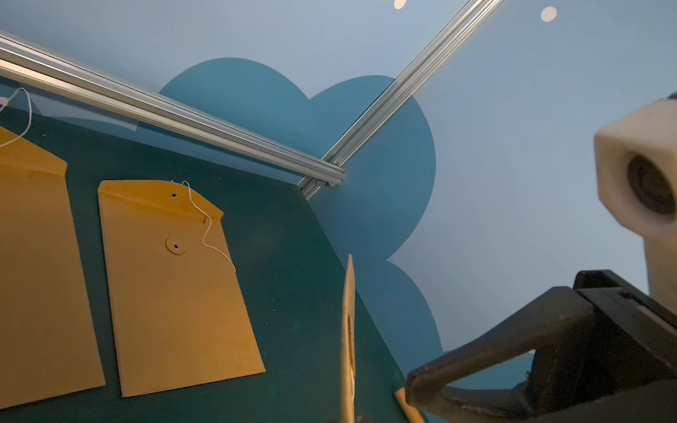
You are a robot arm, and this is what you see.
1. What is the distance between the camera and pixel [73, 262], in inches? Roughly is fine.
about 14 inches
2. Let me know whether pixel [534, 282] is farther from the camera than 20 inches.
yes
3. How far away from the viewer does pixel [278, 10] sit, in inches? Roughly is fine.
about 20 inches
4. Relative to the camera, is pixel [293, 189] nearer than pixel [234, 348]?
no
